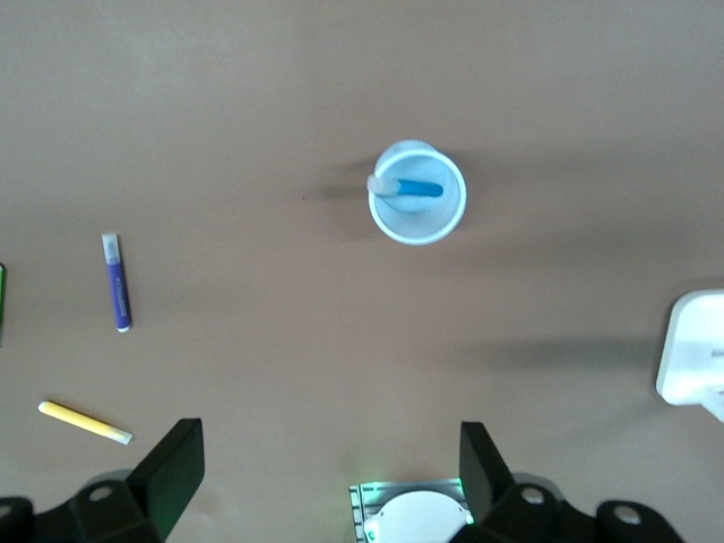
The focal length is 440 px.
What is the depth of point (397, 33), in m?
0.437
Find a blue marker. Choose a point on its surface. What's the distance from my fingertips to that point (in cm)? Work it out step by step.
Where the fingertips would meet: pixel (335, 432), depth ≈ 16.4 cm
Blue marker: pixel (117, 279), depth ≈ 54.1 cm
Ahead = object depth − fingertip depth = 54.1 − 16.4 = 37.7 cm
Right of the fingertips ≈ -29.7 cm
Down from the fingertips ≈ -5.1 cm
Straight-line distance = √(ahead² + right² + down²) = √(37.7² + (-29.7)² + (-5.1)²) = 48.3 cm
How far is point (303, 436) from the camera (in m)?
0.646
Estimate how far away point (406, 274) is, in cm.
54.1
